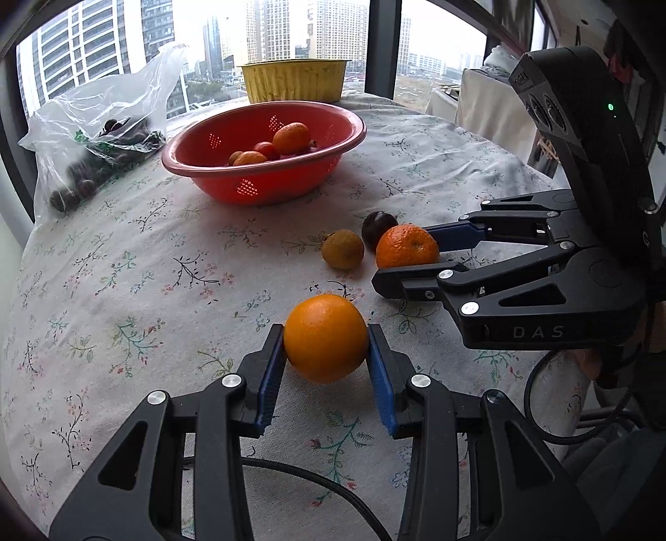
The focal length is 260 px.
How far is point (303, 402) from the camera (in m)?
0.117
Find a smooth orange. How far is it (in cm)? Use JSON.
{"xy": [324, 329], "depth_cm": 9.9}
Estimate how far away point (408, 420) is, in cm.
6.5
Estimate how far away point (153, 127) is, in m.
0.329
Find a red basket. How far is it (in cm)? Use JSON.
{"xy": [197, 152], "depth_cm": 23.6}
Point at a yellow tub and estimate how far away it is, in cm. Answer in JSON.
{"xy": [311, 79], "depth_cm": 38.4}
